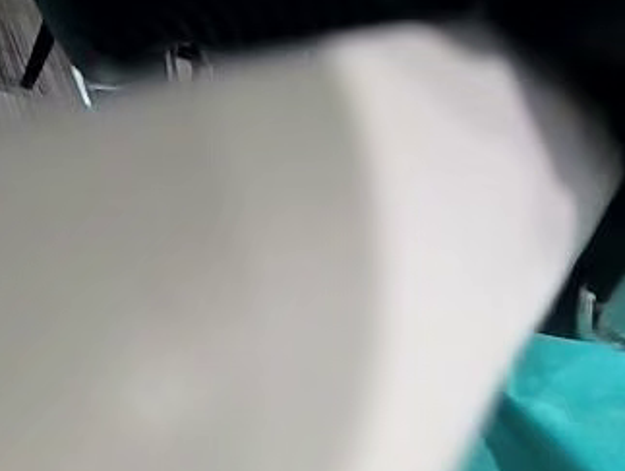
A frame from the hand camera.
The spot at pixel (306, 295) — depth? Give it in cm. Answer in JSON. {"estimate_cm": 6.9}
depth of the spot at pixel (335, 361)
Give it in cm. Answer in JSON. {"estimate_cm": 7.2}
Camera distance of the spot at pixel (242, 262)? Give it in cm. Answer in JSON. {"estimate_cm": 7.3}
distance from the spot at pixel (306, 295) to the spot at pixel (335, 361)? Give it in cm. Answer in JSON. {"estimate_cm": 1.0}
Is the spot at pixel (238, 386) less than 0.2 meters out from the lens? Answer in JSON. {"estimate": true}
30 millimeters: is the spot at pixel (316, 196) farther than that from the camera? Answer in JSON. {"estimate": true}
